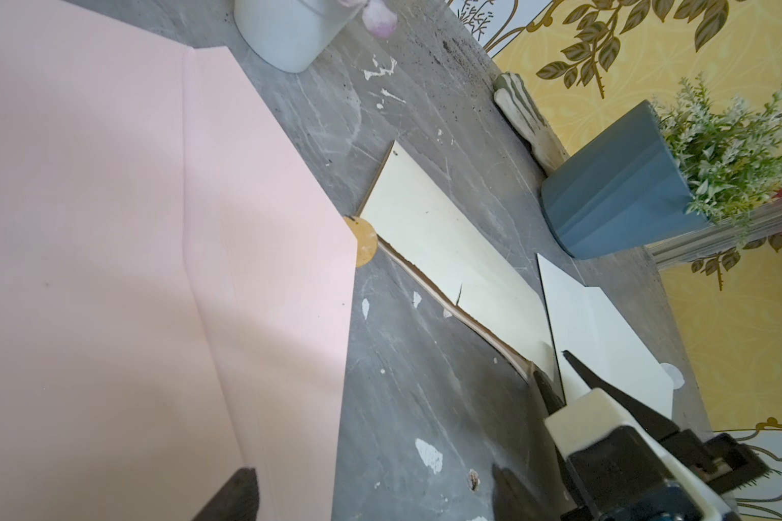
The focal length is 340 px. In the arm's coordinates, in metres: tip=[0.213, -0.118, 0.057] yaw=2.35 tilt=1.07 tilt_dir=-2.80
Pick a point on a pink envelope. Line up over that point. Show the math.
Pink envelope: at (63, 264)
Where the gripper would land: (287, 482)
Gap right in the picture: about -0.086 m
Gap up in the picture: about 0.061 m
Picture right, in the arm's axes = (cos(yaw), sin(yaw)) = (cos(2.35), sin(2.35)) = (-0.703, 0.711)
Picture up, in the arm's axes = (-sin(yaw), cos(yaw)) = (-0.711, -0.703)
Move = gap right * picture right + gap up * picture up = -0.086 * (-0.703, 0.711) + 0.061 * (-0.711, -0.703) = (0.017, -0.104) m
Target = tip + move = (0.213, -0.118) + (0.017, -0.104) = (0.230, -0.222) m
Distance to move = sqrt(0.017^2 + (-0.104)^2) = 0.105 m
Already lined up (within 0.02 m)? 0.105 >= 0.02, so no
